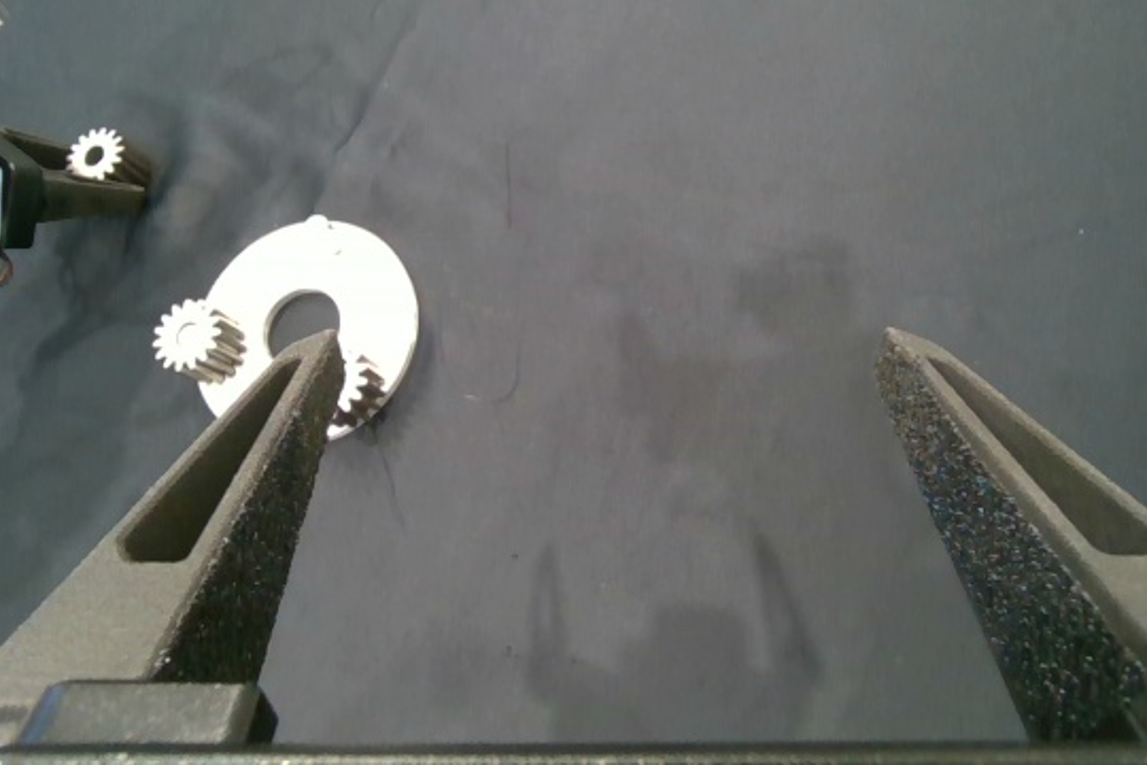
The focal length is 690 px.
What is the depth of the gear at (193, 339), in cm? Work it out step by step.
Real span ≈ 4.7 cm
Edges: (163, 320), (236, 367)
Apparent span = √((236 − 163)² + (367 − 320)²) = 87 px
Distance from the camera = focal length × real span ÷ apparent span = 690 × 4.7 ÷ 87 = 37.3 cm
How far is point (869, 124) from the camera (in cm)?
38.2
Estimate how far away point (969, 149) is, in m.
0.368
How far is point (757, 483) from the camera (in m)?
0.341
